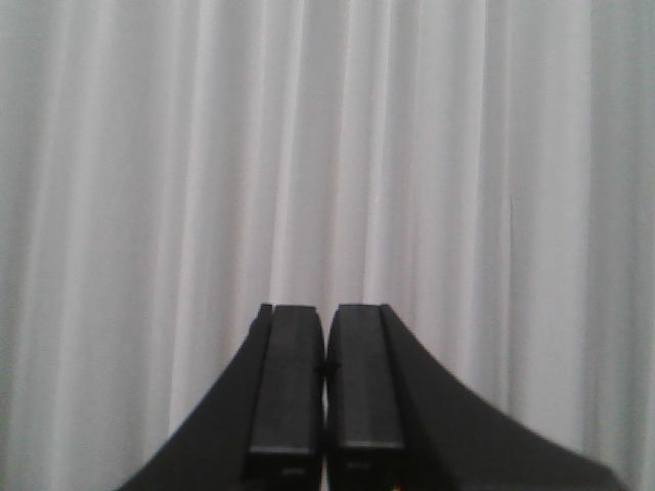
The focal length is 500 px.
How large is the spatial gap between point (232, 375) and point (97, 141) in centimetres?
79.5

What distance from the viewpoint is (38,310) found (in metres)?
0.741

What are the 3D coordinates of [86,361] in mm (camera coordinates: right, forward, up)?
(-345, 722, -198)

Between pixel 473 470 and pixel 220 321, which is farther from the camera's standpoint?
pixel 220 321

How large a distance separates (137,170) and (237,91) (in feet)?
0.654

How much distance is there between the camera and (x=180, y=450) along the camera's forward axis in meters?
0.067

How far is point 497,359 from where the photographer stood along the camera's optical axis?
2.477ft

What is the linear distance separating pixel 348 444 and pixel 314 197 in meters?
0.706

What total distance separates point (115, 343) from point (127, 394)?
79 millimetres

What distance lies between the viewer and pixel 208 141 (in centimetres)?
78.7

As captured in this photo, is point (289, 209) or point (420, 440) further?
point (289, 209)

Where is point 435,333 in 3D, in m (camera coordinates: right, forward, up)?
(0.159, 0.747, -0.165)

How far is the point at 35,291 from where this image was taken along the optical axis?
2.454ft

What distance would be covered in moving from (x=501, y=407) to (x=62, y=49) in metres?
0.870

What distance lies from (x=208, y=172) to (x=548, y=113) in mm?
530

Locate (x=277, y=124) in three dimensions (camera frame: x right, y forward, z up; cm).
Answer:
(-8.0, 79.6, 15.6)

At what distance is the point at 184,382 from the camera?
72.0 centimetres

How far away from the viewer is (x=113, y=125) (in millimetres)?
792

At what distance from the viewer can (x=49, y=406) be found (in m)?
0.713

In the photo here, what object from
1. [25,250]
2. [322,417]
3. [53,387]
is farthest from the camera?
[25,250]

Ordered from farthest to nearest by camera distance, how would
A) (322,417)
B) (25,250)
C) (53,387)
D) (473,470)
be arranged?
(25,250), (53,387), (322,417), (473,470)

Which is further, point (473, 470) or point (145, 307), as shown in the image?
point (145, 307)

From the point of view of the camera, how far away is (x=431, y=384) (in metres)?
0.081
